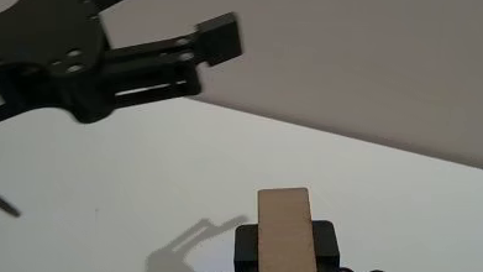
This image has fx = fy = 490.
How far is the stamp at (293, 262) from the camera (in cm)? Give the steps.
Physical span ≈ 1.8 cm
Edge pixels: (258, 264), (316, 261)
Span in pixels = √((316 − 258)² + (264 − 261)²) = 58 px
Distance from the camera = focal length × physical span / span in pixels = 490 × 1.8 / 58 = 15.2 cm
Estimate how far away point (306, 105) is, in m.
0.518
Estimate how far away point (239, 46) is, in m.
0.211
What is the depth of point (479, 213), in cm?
38.3
